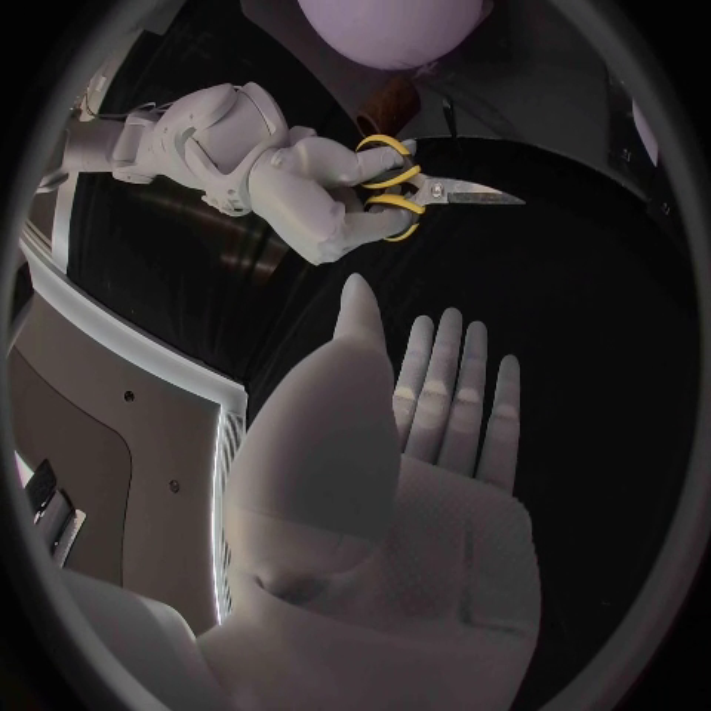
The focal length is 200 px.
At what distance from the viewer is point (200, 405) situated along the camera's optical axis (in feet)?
3.755

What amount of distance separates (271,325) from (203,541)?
120.1 centimetres

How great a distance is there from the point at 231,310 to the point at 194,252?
0.396 meters

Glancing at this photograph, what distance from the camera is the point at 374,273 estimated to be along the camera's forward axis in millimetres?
786

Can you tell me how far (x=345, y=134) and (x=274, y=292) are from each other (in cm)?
90.2

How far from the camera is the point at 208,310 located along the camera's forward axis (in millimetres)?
1129

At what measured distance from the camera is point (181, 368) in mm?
1134

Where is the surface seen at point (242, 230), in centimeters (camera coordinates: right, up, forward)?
(-66.7, 58.2, 96.9)

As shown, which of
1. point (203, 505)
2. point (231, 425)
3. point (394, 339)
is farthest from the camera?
point (231, 425)

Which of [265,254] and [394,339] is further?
[265,254]

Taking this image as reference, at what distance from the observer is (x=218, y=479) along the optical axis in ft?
3.247

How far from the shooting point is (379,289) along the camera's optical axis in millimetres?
735

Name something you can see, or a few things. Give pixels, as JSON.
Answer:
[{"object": "yellow-handled scissors", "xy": [439, 188]}]

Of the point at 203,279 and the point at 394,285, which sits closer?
the point at 394,285

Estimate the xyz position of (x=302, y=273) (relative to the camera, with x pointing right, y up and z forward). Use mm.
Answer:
(-353, 428, 1233)

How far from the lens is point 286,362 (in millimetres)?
1126

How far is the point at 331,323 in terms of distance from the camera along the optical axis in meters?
0.908

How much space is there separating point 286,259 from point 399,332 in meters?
0.892
